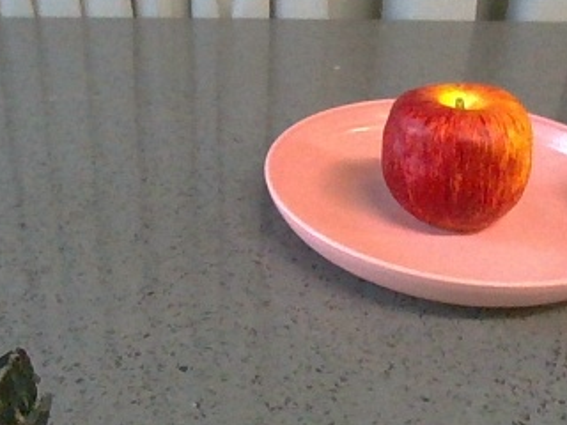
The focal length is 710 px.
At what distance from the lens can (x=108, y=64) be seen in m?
0.584

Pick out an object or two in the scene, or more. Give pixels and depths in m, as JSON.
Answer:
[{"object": "apple", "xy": [459, 154], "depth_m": 0.316}, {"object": "plate", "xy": [344, 209], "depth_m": 0.369}]

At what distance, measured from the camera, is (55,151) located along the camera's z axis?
436mm

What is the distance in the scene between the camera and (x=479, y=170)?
0.317 m

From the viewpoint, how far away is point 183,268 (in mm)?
329

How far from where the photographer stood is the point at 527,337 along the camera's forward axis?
293mm

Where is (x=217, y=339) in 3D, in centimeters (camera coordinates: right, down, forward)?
(-2.7, 5.1, 28.5)

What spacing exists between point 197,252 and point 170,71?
27.1 centimetres

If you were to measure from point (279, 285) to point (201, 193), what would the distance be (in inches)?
3.78

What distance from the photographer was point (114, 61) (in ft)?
1.932

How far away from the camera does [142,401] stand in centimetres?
25.4

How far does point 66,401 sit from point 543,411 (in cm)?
17.2

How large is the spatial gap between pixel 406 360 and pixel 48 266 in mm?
169

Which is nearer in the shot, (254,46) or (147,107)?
(147,107)

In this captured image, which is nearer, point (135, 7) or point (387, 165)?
point (387, 165)

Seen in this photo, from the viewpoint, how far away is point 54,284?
31.5 centimetres

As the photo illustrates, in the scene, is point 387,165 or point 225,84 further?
point 225,84

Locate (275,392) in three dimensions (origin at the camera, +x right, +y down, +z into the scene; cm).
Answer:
(-0.3, 6.6, 26.0)
